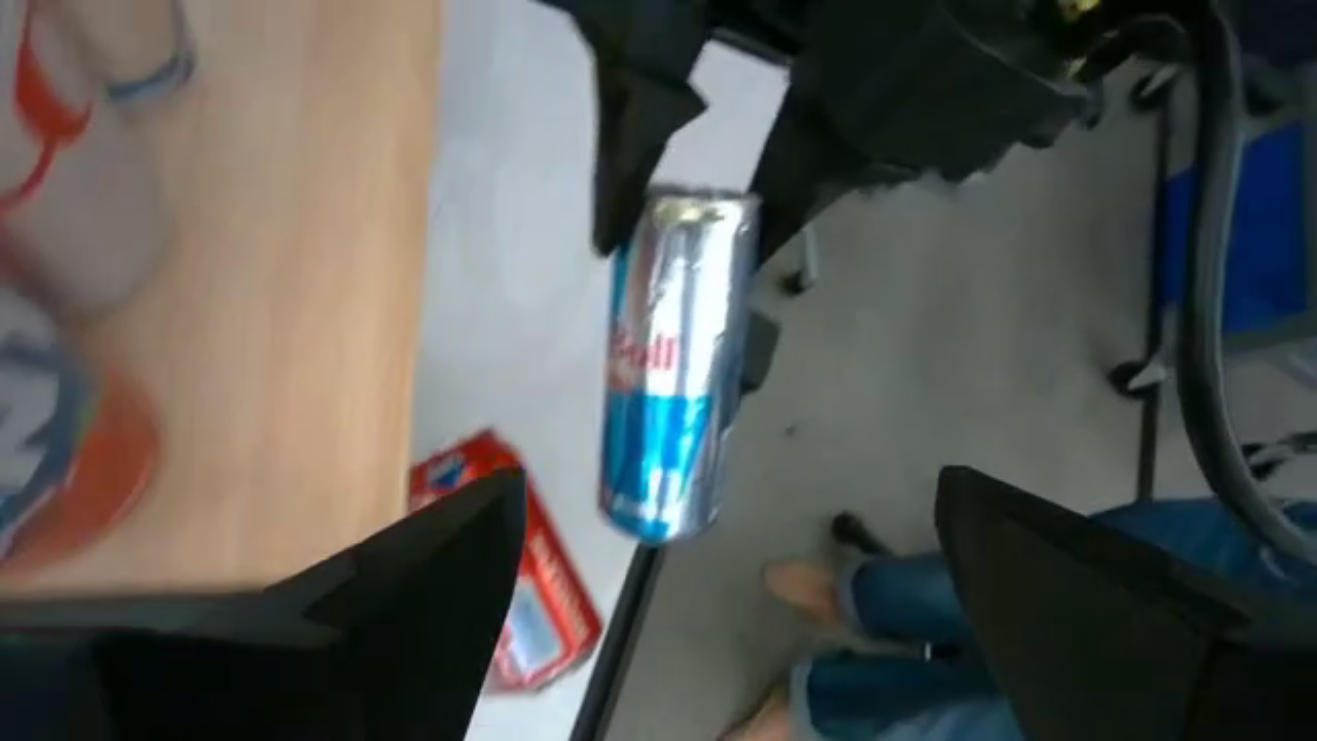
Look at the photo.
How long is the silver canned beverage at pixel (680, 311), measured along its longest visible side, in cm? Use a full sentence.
Along its longest axis, the silver canned beverage at pixel (680, 311) measures 12.1 cm.
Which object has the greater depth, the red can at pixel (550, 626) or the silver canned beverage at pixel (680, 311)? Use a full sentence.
Ranking the red can at pixel (550, 626) and the silver canned beverage at pixel (680, 311) by depth, the farther comes out as the red can.
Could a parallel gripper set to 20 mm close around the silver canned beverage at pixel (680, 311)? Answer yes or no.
No
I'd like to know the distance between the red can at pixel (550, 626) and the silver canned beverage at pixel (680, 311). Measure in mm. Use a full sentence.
The actual distance between the red can at pixel (550, 626) and the silver canned beverage at pixel (680, 311) is close to 170 mm.
